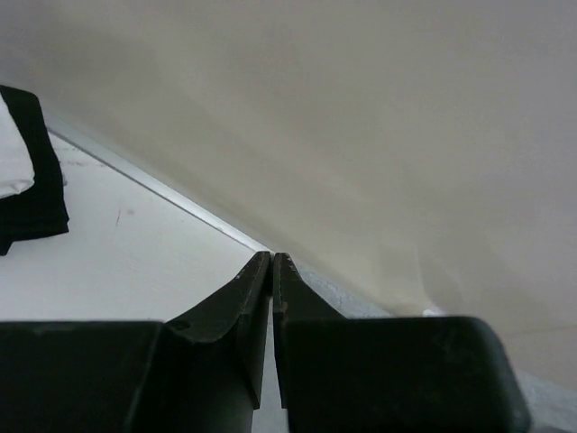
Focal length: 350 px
Measured from the camera, the folded black garment seen at (39, 178) is 36.6 cm away.
The estimated depth of the spot at (57, 22) from the camera is 36.2 cm.
The distance from the camera to the spot at (18, 282) comes out to 35.8 cm.
The direct distance between the folded black garment seen at (39, 178) and the spot at (18, 282) works out to 11.0 cm.
The spot at (507, 96) appears at a camera distance of 34.6 cm.
In this image, the depth of the spot at (134, 83) is roughly 40.8 cm.
